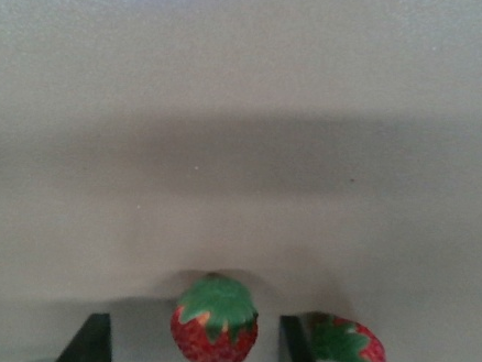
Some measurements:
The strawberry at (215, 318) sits 0.9 inches from the gripper's fingertips.
